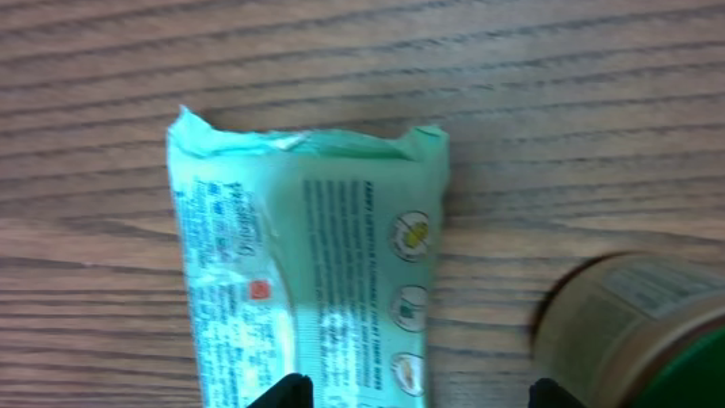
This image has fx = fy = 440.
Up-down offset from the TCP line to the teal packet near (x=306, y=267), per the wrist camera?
Up by 0.7 inches
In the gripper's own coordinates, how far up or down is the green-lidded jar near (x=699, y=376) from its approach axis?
Up by 0.8 inches
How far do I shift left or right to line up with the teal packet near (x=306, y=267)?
Left by 1.2 inches
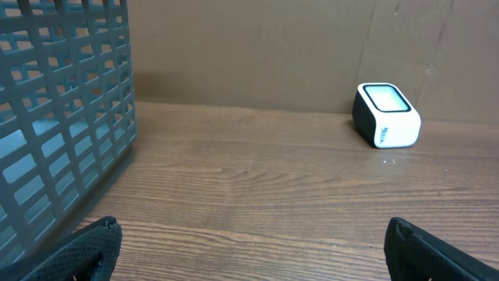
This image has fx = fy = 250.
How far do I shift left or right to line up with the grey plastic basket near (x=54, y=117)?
Left by 7.3 inches
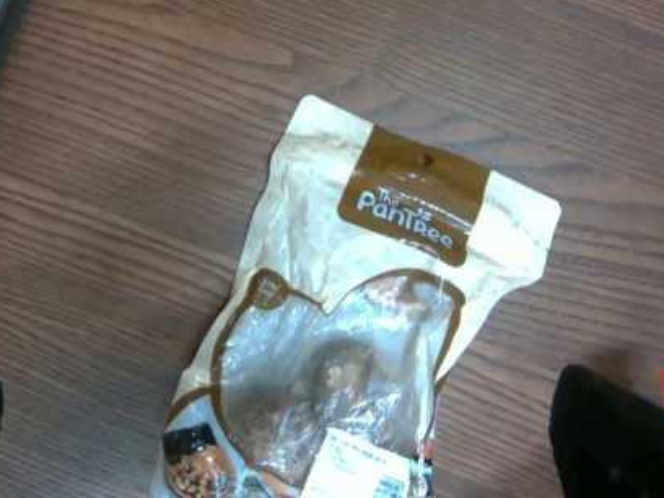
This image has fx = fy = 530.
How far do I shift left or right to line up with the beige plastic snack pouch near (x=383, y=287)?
Right by 2.3 inches
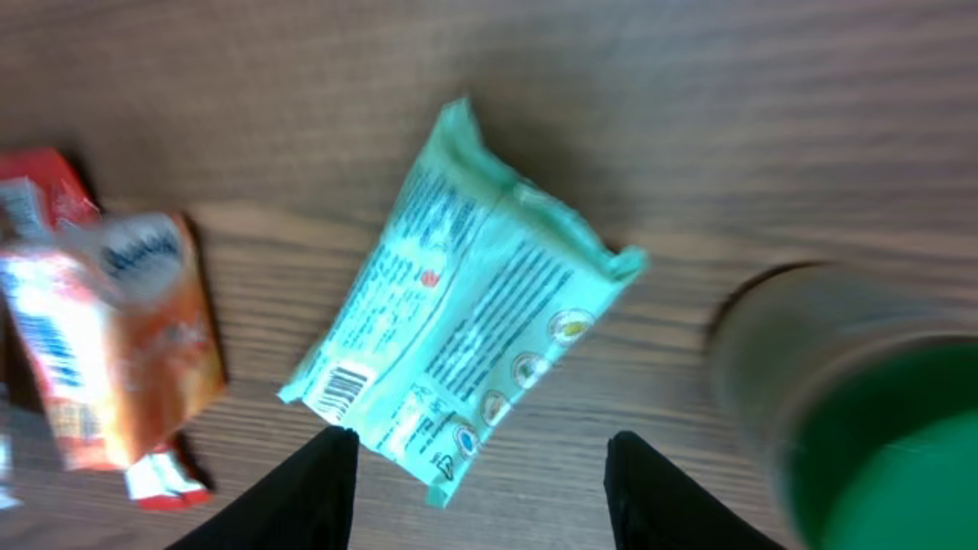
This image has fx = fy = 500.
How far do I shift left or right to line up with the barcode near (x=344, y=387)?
Left by 2.0 inches
